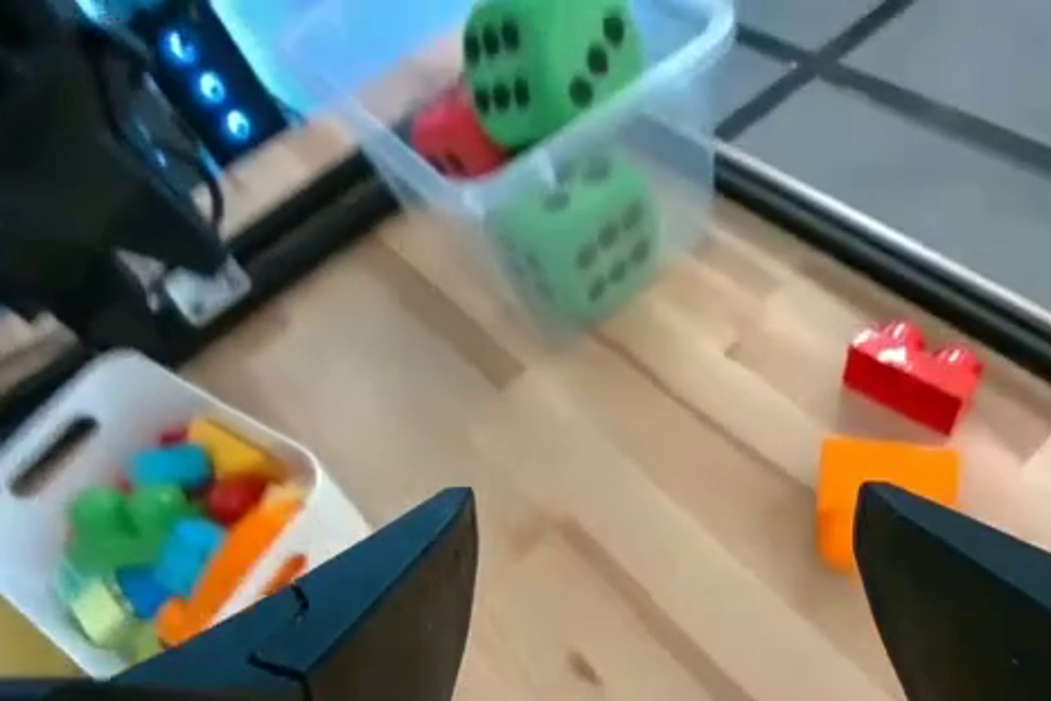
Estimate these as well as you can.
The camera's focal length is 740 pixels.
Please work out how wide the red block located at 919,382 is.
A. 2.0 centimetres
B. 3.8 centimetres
B
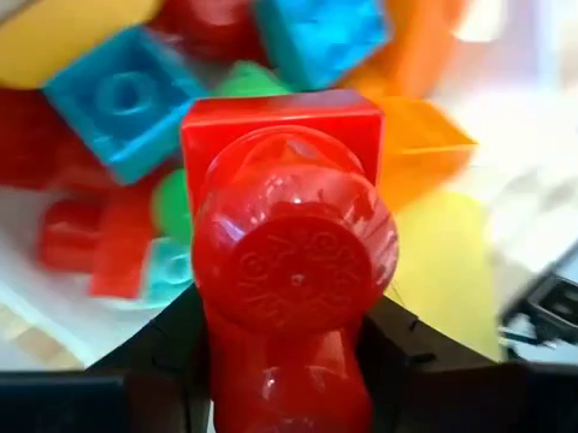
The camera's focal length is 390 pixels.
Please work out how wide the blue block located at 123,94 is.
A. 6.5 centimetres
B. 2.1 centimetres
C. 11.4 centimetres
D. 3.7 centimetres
D
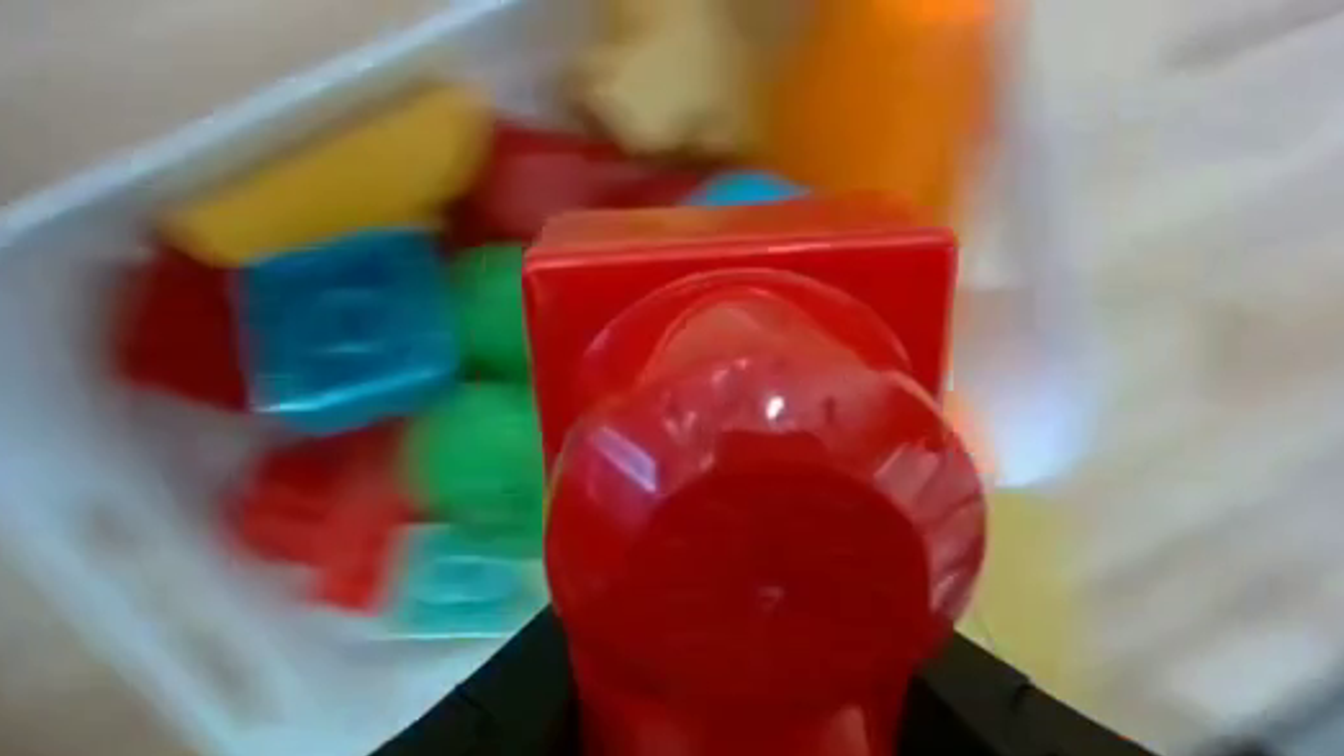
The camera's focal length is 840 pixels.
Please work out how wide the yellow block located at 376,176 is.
1.9 centimetres
